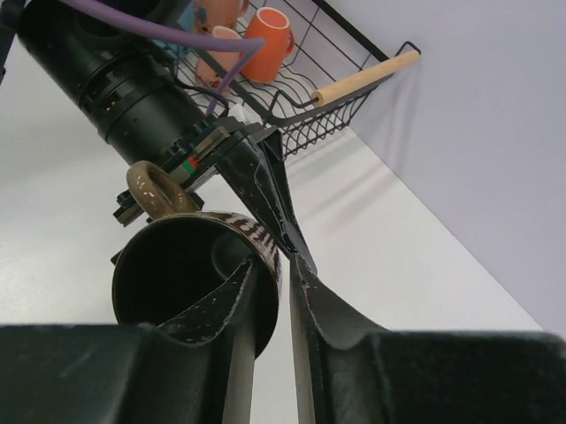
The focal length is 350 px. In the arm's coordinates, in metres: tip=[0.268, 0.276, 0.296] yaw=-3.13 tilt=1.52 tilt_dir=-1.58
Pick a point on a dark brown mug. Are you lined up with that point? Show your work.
Dark brown mug: pixel (186, 253)
Where the gripper would land, going straight down: (180, 383)
Gap right in the picture ≈ -0.035 m
Gap up in the picture ≈ 0.016 m
Picture right, in the arm's axes = (cos(yaw), sin(yaw)) = (cos(-3.13), sin(-3.13)) = (-1.000, -0.012)
Picture up, in the arm's axes = (-sin(yaw), cos(yaw)) = (0.012, -1.000)
Move = gap right · picture right + gap up · picture up = -0.035 · (-1.000, -0.012) + 0.016 · (0.012, -1.000) = (0.035, -0.016) m
New position = tip + move = (0.268, 0.276) + (0.035, -0.016) = (0.303, 0.260) m
Distance to move = √(0.035² + (-0.016)²) = 0.038 m
Lined up (within 0.02 m)? 0.038 ≥ 0.02, so no
